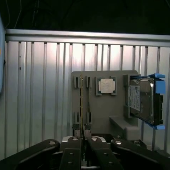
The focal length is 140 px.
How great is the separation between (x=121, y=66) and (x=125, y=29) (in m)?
0.979

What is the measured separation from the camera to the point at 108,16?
4.115 ft

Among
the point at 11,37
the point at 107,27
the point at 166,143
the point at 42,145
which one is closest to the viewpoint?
the point at 42,145

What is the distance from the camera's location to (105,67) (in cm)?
44.5

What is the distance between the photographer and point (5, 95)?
41.9cm

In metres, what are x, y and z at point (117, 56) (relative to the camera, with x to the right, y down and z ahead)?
(0.101, -0.090, 0.449)

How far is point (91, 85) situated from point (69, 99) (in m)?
0.084

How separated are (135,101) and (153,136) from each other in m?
0.179

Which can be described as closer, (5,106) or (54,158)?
(54,158)

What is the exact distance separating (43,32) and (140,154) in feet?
1.402

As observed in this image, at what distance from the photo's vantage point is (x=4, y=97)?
418 mm

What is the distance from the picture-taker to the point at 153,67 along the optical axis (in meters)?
0.459

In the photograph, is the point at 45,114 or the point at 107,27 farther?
the point at 107,27

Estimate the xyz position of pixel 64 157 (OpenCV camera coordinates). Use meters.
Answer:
(-0.012, 0.042, 0.080)

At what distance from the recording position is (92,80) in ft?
1.422

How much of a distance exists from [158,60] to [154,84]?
20.6 cm

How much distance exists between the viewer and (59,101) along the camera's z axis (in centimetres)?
43.3

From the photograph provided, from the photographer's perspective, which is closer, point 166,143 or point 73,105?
point 73,105

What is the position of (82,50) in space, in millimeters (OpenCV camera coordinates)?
(-9, -107, 440)

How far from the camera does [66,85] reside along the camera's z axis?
435 mm

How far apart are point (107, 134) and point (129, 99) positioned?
12.0 centimetres

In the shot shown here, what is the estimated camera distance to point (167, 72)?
1.522 ft

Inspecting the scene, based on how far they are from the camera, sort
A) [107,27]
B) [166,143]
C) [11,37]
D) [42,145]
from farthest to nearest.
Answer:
[107,27], [166,143], [11,37], [42,145]
